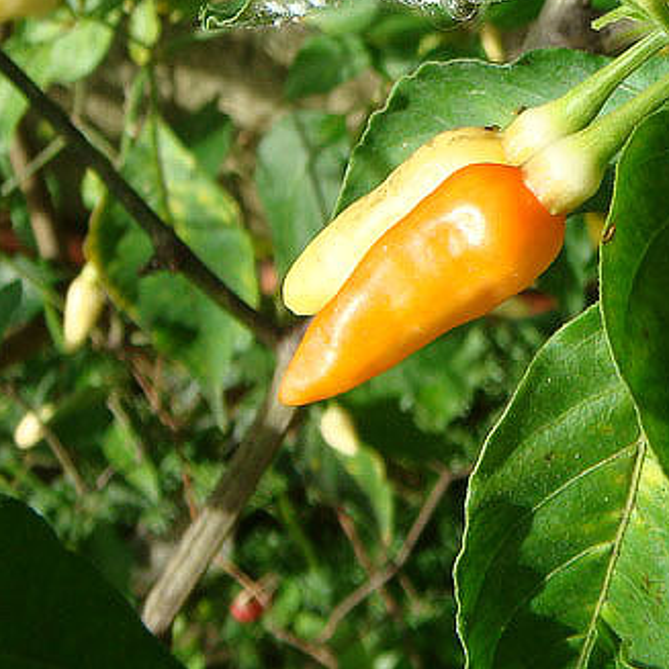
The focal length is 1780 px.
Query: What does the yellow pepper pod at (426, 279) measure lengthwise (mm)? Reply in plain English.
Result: In real life, the yellow pepper pod at (426, 279) is about 32mm long.
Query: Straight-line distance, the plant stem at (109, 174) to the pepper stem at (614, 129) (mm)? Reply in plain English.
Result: As the crow flies, the plant stem at (109, 174) to the pepper stem at (614, 129) is 117mm.
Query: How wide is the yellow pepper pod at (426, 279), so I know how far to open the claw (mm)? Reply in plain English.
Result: The width across the yellow pepper pod at (426, 279) works out to 12mm.
